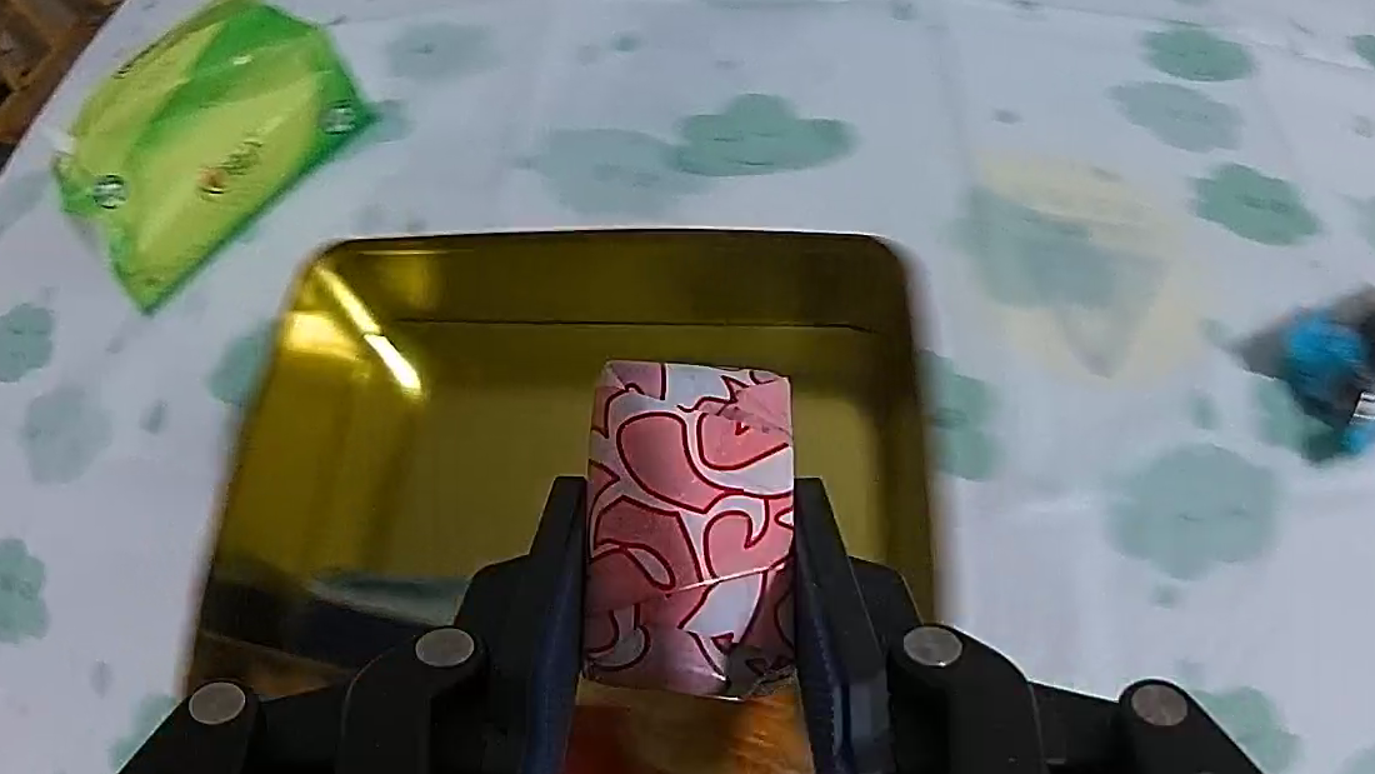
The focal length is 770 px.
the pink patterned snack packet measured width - 3cm
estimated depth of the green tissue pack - 26cm
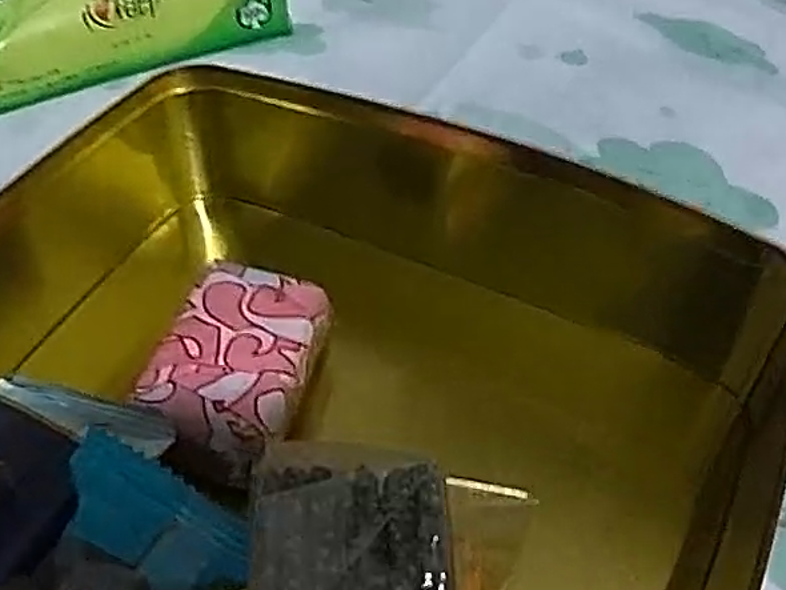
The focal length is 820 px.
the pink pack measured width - 3cm
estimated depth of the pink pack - 17cm
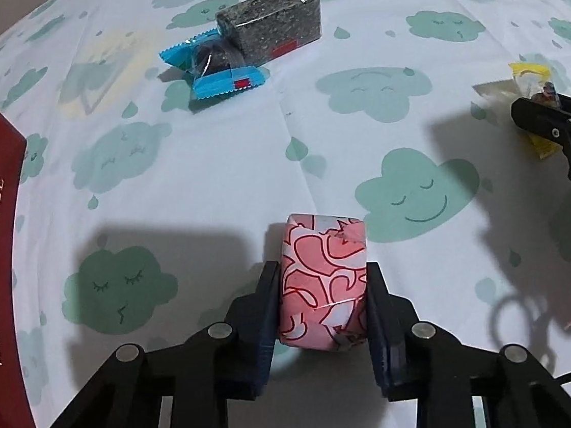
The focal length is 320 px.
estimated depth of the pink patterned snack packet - 10cm
